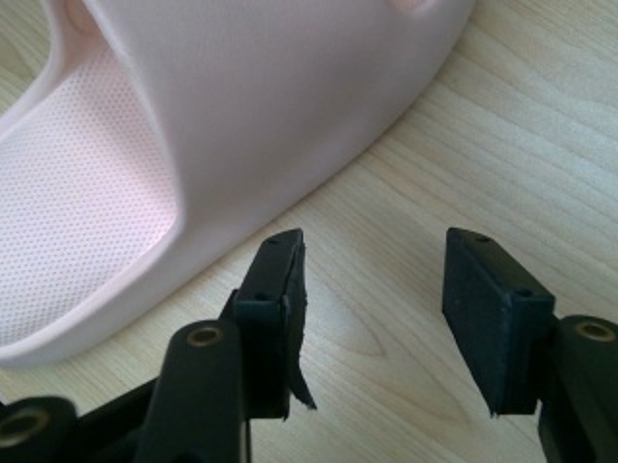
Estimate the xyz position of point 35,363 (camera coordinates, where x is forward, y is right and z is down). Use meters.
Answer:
(0.172, -0.107, 0.052)

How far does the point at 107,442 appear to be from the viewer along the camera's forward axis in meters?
0.064

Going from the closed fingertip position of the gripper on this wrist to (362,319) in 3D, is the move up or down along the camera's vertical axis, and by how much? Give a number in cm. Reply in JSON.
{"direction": "down", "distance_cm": 2.8}

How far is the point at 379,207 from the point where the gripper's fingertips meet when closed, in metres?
0.055

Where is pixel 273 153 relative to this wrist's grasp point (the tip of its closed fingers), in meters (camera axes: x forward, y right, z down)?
(0.019, -0.028, -0.030)

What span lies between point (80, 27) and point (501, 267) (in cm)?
15.2

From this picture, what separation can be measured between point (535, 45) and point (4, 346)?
22.9cm

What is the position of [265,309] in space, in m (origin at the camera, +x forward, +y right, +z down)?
(0.074, -0.007, 0.014)

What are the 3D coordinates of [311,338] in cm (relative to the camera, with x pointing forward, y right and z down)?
(16.6, 0.1, 4.2)

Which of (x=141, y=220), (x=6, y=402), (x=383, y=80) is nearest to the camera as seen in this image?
(x=383, y=80)

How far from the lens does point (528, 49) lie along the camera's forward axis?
6.05 inches

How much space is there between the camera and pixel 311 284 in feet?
0.547

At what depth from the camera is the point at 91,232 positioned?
0.154 meters

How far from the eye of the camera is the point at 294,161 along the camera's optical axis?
138 mm

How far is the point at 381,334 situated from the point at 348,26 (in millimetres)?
108

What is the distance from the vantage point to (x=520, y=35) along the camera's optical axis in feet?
0.507

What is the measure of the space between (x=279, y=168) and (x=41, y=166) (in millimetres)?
89

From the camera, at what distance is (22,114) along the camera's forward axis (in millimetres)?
162

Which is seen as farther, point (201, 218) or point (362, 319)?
point (362, 319)

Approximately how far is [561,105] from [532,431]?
0.122 meters

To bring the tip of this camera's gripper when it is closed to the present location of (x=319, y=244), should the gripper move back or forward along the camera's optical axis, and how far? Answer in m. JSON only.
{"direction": "forward", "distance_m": 0.055}

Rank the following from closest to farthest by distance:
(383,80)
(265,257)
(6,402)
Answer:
(265,257) < (383,80) < (6,402)

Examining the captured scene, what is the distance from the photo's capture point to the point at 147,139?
0.156m

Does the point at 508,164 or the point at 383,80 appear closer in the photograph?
the point at 383,80

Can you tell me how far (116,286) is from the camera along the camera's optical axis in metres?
0.153

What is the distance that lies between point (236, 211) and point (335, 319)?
2.28 inches

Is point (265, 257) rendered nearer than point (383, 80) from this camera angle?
Yes
